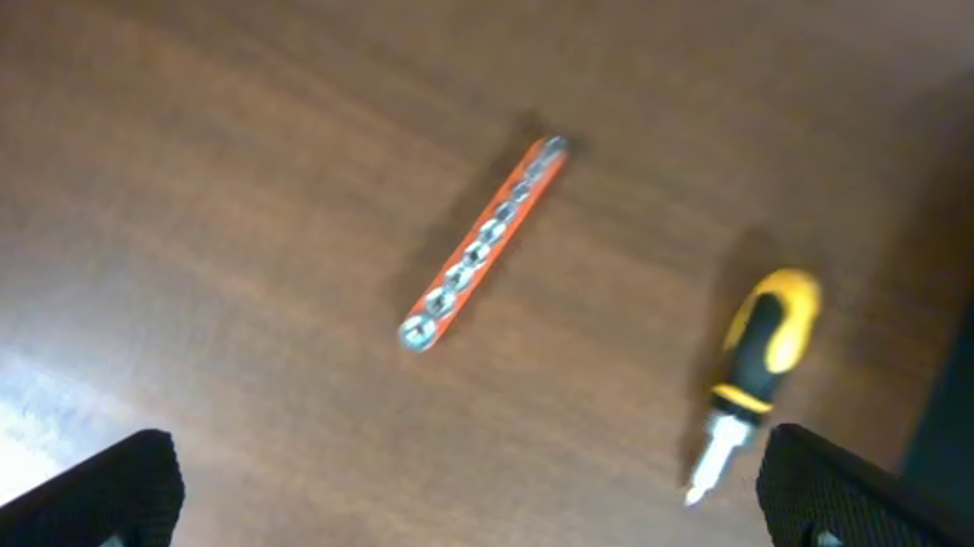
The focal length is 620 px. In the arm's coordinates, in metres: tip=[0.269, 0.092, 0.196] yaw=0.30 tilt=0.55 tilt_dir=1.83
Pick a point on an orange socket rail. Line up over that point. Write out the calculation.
Orange socket rail: pixel (437, 308)
Going straight down, the gripper lands at: (461, 352)
Offset right in the image: about -0.011 m
Offset up in the image: about 0.021 m
Image right, in the arm's axes = (cos(yaw), sin(yaw)) = (cos(0.30), sin(0.30)) = (0.955, 0.296)
Image up, in the arm's axes = (-sin(yaw), cos(yaw)) = (-0.296, 0.955)
Move = offset right * image right + offset up * image up = -0.011 * (0.955, 0.296) + 0.021 * (-0.296, 0.955) = (-0.017, 0.017) m
Goal = tip + move = (0.269, 0.092) + (-0.017, 0.017) = (0.252, 0.109) m
Length of the move = sqrt((-0.017)^2 + 0.017^2) = 0.024 m
Lined up before moving (within 0.02 m)? 0.024 >= 0.02, so no
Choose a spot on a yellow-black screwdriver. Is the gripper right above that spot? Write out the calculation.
Yellow-black screwdriver: pixel (773, 320)
Going straight down, the gripper lands at: (461, 352)
Offset right in the image: about 0.142 m
Offset up in the image: about 0.017 m
Image right, in the arm's axes = (cos(yaw), sin(yaw)) = (cos(0.30), sin(0.30)) = (0.955, 0.296)
Image up, in the arm's axes = (-sin(yaw), cos(yaw)) = (-0.296, 0.955)
Move = offset right * image right + offset up * image up = 0.142 * (0.955, 0.296) + 0.017 * (-0.296, 0.955) = (0.131, 0.058) m
Goal = tip + move = (0.269, 0.092) + (0.131, 0.058) = (0.400, 0.150) m
Length of the move = sqrt(0.131^2 + 0.058^2) = 0.143 m
Lined up (within 0.02 m)? 0.143 >= 0.02, so no
